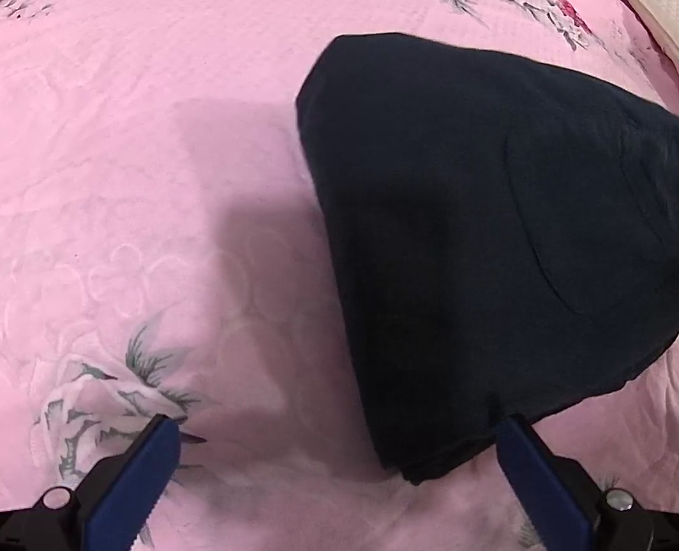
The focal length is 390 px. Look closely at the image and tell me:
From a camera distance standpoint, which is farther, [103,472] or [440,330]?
[440,330]

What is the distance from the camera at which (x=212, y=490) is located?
0.409 ft

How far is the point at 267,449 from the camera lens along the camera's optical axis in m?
0.136

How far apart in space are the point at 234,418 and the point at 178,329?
0.139 feet

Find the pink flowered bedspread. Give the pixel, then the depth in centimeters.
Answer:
[80, 187], 16.1 centimeters

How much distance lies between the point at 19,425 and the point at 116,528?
0.103 metres

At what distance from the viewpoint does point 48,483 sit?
4.29 inches

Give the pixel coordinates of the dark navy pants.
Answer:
[496, 233]

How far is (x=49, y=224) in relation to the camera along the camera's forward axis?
0.494 ft

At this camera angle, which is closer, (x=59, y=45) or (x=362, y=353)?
(x=362, y=353)

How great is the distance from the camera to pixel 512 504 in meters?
0.132

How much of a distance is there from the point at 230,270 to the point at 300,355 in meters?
0.047

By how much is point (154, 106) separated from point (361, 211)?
0.453ft

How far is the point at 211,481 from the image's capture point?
0.415 ft

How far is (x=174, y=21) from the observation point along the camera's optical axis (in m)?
0.213

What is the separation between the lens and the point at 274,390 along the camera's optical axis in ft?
0.480

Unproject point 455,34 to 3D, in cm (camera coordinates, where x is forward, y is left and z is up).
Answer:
(26.4, -9.3, 19.6)

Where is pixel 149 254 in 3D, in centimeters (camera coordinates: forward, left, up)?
(15.7, 8.3, 1.0)
